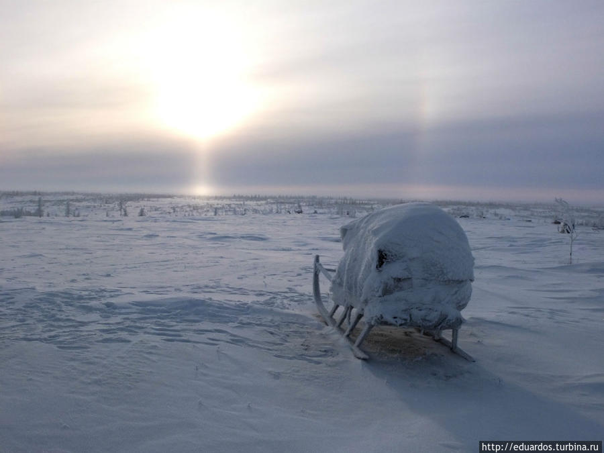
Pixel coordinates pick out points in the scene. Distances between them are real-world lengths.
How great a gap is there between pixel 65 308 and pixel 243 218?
23.6 m

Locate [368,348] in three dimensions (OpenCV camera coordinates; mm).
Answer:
(953, 1762, 6633)

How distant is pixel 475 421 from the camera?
4.60m

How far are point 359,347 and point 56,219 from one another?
23.5 m

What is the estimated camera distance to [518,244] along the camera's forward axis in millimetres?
20078

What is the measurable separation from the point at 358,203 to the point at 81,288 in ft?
182

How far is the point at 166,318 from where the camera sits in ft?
24.1

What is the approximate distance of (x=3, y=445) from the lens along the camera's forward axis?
11.9ft

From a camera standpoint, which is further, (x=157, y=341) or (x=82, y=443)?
(x=157, y=341)

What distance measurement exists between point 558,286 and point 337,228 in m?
15.4

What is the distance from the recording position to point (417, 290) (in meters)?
5.66

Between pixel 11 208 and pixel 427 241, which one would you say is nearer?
pixel 427 241

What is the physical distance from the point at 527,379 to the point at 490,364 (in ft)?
1.87

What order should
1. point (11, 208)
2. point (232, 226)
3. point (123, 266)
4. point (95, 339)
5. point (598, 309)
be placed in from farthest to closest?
point (11, 208)
point (232, 226)
point (123, 266)
point (598, 309)
point (95, 339)

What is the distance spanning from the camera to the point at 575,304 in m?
9.69

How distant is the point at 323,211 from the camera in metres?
42.2

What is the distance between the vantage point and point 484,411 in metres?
4.87

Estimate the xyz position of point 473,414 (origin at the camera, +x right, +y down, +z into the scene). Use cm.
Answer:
(178, 195, 476)

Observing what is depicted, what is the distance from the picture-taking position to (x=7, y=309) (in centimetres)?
741

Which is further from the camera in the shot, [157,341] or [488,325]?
[488,325]

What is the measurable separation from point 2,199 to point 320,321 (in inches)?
2068

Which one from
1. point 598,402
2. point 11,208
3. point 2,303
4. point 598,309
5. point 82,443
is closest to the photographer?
point 82,443

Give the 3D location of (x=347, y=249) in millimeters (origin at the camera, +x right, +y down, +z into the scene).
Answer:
(703, 359, 7035)
